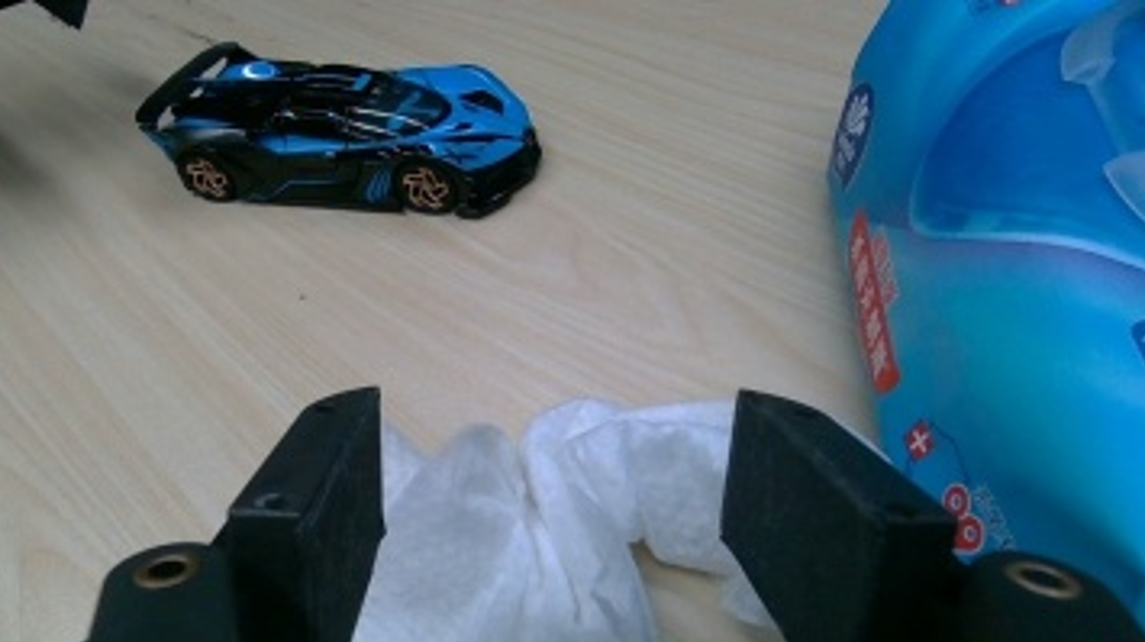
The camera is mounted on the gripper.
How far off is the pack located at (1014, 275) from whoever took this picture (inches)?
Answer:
5 inches
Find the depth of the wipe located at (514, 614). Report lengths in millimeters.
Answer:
153 millimeters
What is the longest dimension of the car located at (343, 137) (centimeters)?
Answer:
15 centimeters
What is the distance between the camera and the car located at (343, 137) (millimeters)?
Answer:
254 millimeters
